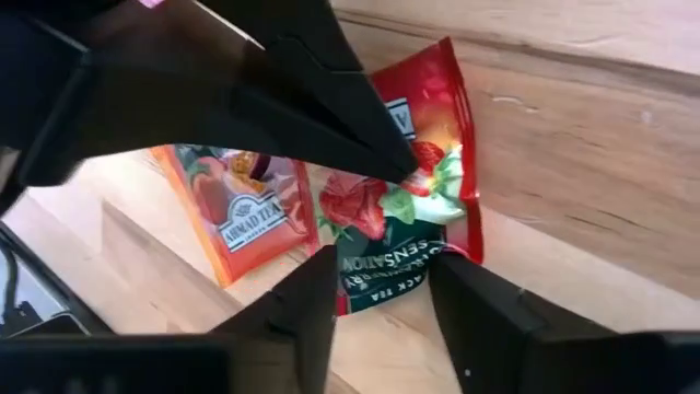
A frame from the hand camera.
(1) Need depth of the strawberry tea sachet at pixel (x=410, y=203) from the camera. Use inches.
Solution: 4.0 in
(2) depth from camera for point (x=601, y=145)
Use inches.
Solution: 3.1 in
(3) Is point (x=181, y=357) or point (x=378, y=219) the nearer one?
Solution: Point (x=181, y=357)
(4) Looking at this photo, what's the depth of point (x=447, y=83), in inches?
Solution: 3.6 in
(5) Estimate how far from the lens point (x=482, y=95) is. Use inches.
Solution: 3.5 in
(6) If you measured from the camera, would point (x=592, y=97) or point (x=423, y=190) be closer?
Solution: Point (x=592, y=97)
